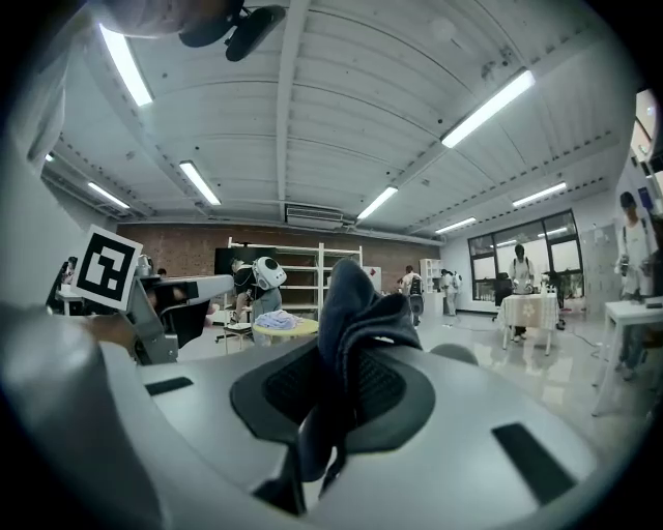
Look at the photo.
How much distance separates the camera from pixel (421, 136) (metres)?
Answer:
Maybe 1.555 metres.
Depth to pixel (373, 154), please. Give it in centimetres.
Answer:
Looks like 199.8 centimetres.
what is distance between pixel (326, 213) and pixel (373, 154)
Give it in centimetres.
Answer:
About 176.7 centimetres apart.
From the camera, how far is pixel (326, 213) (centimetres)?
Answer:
I'd estimate 353.0 centimetres.
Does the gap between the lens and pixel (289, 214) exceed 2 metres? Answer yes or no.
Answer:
yes
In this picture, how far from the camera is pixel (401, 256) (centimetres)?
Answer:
The camera is 498.9 centimetres from pixel (401, 256).
